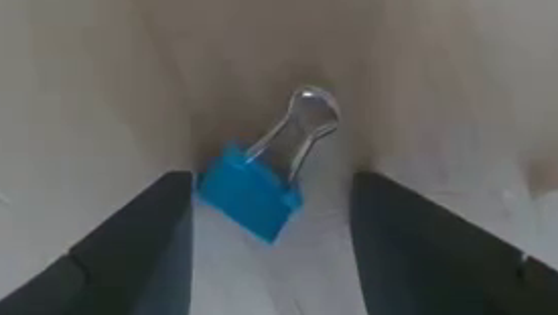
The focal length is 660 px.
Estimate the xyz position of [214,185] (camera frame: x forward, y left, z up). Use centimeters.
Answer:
(9.9, 1.0, -0.4)

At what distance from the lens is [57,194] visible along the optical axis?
4.01 inches

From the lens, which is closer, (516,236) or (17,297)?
(17,297)

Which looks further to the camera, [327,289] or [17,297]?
[327,289]

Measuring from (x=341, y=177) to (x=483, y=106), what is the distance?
2.3 cm

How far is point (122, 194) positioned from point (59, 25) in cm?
2.8

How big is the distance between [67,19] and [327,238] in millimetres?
52

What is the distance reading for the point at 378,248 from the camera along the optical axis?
3.80 inches

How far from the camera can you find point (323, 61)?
0.312 ft

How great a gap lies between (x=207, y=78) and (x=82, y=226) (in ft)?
0.106

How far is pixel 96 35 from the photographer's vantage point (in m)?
0.092

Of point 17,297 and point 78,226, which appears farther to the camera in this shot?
point 78,226

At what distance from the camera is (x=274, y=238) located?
4.05 inches

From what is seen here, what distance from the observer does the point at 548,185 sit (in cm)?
10.4

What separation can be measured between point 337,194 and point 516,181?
0.027 meters

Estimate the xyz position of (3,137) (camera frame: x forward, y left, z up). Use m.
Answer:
(0.098, 0.043, 0.003)

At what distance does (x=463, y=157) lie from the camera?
101 mm

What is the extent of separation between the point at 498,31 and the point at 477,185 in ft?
0.078

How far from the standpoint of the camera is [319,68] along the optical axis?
9.5cm

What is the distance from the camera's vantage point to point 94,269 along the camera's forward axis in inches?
2.77

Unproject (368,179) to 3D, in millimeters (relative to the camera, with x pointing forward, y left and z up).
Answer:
(102, -13, -3)
